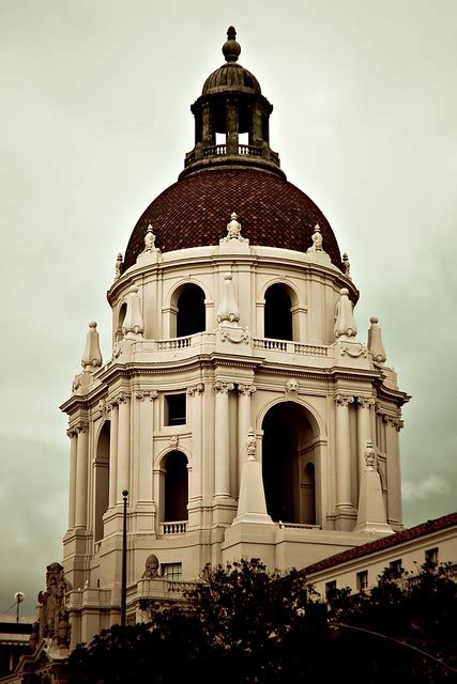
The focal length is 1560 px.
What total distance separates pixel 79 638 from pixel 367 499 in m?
14.7

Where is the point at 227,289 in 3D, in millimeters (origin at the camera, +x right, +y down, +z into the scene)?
(-52, -2590, 76438)

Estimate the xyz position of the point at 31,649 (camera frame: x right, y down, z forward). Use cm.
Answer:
(-963, 1505, 7650)

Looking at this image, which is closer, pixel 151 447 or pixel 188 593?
pixel 188 593

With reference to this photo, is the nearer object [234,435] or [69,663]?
[69,663]

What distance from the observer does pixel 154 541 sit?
241 feet

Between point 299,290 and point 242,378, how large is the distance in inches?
283

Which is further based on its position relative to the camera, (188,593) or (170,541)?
(170,541)

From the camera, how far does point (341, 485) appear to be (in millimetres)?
74938

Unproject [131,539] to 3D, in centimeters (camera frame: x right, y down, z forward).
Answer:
(-457, 927, 7338)

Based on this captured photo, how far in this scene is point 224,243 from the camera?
7875 centimetres

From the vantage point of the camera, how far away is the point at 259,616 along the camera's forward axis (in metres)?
54.6

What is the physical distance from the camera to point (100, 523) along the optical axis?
78938 millimetres

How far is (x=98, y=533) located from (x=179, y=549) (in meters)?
7.34

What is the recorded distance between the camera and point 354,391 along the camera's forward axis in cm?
7688

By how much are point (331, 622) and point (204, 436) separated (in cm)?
2306

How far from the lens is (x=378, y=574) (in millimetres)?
61094

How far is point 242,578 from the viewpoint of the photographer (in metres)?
57.4

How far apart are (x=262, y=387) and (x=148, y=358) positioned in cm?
580

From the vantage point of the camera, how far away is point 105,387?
78.4 metres

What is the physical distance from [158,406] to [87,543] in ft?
27.9
